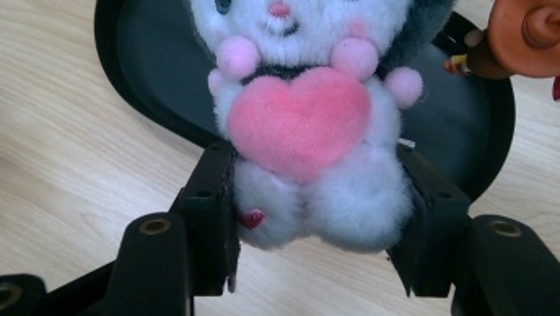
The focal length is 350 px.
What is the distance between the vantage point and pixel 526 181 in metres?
0.25

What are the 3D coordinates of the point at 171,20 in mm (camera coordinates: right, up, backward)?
(-82, 105, -268)

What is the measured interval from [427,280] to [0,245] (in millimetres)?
321

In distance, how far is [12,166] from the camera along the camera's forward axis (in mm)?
276

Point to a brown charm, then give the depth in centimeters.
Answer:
(542, 28), 13.1 centimeters

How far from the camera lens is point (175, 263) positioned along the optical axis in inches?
2.41

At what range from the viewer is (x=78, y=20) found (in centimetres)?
27.6

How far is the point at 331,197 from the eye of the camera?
0.08 m

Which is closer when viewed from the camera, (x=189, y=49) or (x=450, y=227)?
(x=450, y=227)

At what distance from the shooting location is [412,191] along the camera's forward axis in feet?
0.27

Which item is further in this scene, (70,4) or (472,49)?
(70,4)

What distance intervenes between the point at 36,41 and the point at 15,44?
1.8 cm

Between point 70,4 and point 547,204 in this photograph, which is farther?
point 70,4

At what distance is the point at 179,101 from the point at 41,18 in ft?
0.44

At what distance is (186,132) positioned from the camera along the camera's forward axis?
257mm

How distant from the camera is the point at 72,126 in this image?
27.4 cm

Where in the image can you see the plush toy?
(310, 106)

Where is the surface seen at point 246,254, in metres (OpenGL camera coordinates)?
(-0.025, -0.071, -0.261)

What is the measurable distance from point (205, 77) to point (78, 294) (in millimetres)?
218
